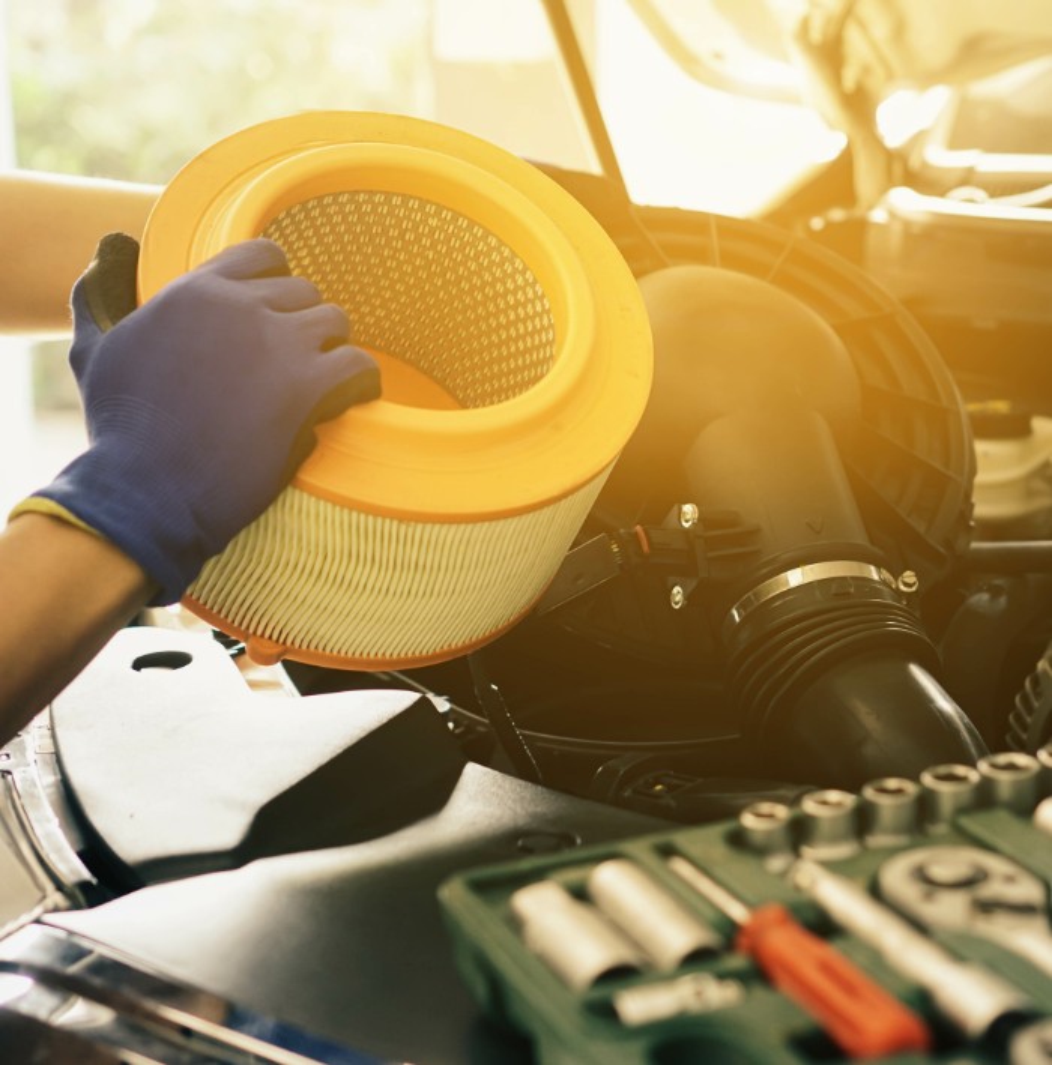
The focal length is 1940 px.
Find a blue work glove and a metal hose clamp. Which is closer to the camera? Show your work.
Blue work glove: pixel (199, 400), depth ≈ 85.8 cm
Metal hose clamp: pixel (806, 579), depth ≈ 97.4 cm
Compare the depths: 85.8 < 97.4
Closer: blue work glove
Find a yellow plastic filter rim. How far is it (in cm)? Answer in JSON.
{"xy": [510, 211], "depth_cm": 95.2}
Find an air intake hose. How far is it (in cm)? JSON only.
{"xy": [800, 532], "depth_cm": 100.0}
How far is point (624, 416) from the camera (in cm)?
89.8
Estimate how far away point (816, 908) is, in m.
0.712
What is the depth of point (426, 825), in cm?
89.4
